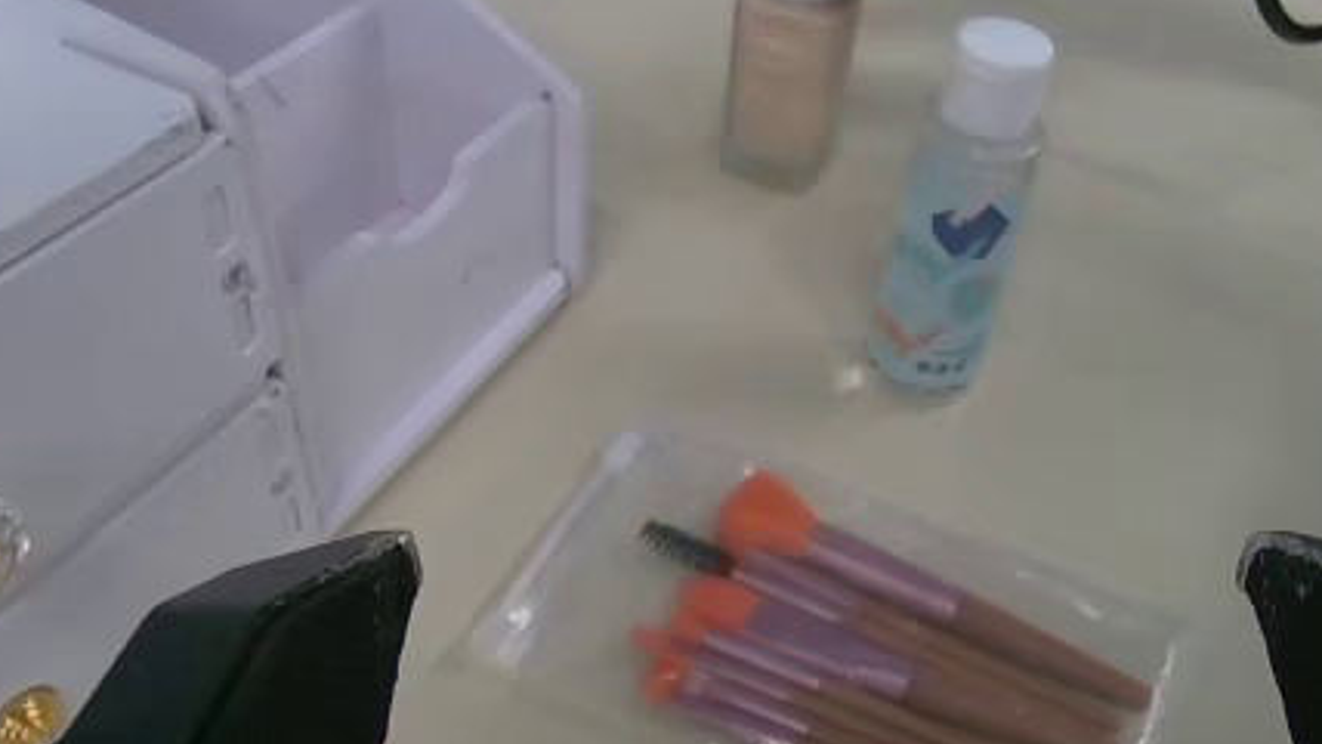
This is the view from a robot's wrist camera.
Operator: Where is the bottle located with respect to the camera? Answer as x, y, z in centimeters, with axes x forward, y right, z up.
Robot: [29.5, 5.9, 6.3]
